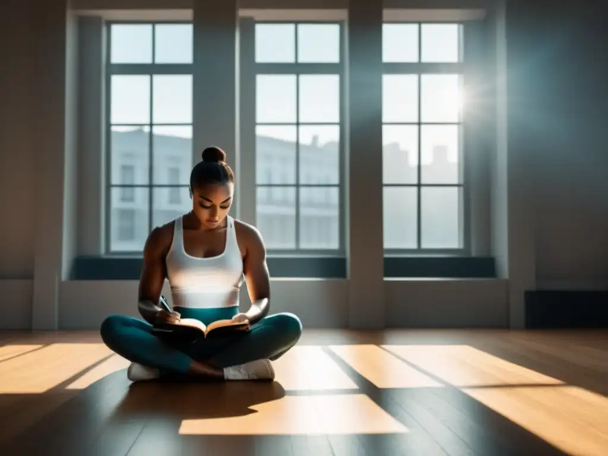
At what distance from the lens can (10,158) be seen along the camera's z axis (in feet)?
19.5

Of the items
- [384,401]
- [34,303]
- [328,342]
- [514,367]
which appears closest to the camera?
[384,401]

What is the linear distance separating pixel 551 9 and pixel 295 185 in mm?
2713

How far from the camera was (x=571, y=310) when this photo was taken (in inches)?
228

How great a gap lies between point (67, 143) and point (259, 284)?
3.25 metres

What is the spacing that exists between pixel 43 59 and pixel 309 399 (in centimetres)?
431

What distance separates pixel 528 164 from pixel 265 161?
2295 millimetres

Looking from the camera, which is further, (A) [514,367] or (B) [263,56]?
(B) [263,56]

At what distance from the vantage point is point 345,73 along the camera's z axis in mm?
6109

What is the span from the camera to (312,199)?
636 cm

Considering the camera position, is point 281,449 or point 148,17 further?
point 148,17

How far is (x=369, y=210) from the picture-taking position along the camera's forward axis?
5.80 meters

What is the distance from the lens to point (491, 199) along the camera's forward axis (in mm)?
6289

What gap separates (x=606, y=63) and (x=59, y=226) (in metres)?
4.88

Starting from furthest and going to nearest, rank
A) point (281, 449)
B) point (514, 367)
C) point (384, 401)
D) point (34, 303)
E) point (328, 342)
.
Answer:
1. point (34, 303)
2. point (328, 342)
3. point (514, 367)
4. point (384, 401)
5. point (281, 449)

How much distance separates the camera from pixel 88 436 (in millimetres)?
2121

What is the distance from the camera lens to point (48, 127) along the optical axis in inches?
228

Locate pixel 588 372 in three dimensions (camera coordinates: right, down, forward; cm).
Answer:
(142, 72, 347)

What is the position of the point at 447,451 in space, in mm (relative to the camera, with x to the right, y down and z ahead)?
(402, 625, 1943)

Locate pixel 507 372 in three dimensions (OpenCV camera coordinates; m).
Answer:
(1.02, 0.72, 3.46)

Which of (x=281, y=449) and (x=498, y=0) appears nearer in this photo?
(x=281, y=449)

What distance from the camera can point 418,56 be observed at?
21.1 feet

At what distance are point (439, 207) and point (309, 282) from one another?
4.96 feet
